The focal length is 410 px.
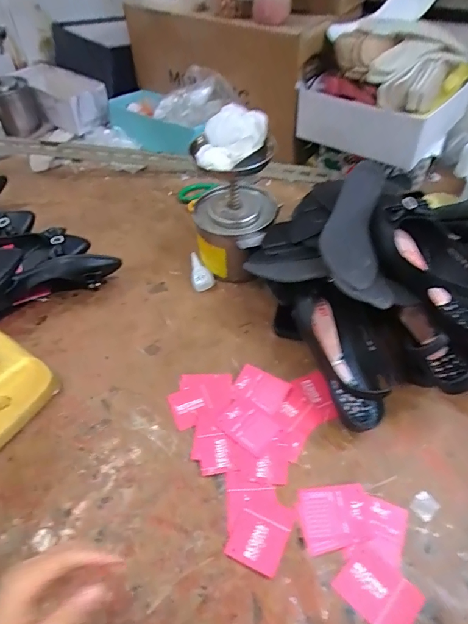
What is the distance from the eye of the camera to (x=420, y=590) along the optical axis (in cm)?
41.4

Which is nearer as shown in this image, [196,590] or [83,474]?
[196,590]

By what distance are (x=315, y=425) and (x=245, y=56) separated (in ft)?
2.485

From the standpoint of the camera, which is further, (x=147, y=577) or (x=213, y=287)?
(x=213, y=287)

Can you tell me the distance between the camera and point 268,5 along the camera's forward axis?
795mm

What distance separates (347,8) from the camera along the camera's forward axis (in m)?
0.850

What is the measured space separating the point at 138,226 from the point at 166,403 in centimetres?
42.3

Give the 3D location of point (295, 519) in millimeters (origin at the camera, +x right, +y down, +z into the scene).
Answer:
(69, 231, 462)

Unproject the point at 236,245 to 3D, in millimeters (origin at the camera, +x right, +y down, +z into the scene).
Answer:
(4, -106, 657)

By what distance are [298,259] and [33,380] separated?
0.398 meters

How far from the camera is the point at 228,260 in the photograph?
687 mm

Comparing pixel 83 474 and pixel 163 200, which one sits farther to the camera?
pixel 163 200

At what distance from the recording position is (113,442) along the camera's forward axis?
0.538 metres

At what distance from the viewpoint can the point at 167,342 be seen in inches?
25.29

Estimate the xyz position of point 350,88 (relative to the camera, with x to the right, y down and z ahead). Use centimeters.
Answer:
(23.9, -45.8, 84.9)

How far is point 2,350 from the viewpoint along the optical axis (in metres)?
0.524

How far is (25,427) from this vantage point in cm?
55.0

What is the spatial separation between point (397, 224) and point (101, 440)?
19.25 inches

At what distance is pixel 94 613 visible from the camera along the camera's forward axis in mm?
409

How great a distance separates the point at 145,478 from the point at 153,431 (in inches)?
2.42

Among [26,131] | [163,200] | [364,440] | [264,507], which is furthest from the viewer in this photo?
[26,131]

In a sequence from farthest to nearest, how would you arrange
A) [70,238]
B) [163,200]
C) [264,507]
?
[163,200]
[70,238]
[264,507]

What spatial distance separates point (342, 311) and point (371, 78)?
0.475m
